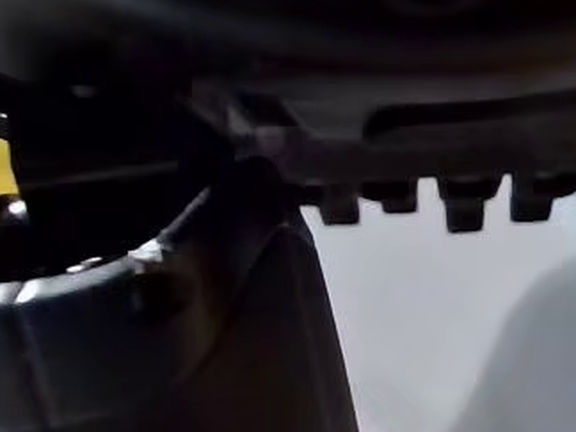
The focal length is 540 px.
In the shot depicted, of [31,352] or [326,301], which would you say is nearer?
[31,352]

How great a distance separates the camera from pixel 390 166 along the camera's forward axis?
3.19 inches

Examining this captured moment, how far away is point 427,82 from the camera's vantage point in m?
0.064

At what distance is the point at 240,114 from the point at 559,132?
4.6 cm

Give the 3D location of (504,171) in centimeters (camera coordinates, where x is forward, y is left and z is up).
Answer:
(8.1, -3.4, 0.7)

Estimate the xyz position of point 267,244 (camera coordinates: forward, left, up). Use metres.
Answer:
(0.059, 0.002, -0.003)

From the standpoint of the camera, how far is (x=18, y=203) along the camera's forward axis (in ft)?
0.246

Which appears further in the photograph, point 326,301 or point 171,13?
point 326,301

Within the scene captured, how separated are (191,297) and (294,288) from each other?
0.019 m

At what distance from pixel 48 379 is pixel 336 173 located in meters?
0.051

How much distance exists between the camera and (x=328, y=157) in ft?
0.267

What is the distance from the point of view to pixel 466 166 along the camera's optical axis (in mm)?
81

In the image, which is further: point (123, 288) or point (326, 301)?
point (326, 301)

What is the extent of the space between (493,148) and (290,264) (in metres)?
0.037

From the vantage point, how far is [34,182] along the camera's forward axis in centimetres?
6.4

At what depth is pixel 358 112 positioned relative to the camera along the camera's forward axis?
0.071m

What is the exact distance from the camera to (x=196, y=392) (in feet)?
0.152

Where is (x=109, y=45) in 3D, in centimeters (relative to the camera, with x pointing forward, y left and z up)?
(5.5, 1.6, 1.6)

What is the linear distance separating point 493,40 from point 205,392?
0.049m

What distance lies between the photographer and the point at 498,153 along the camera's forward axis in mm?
78
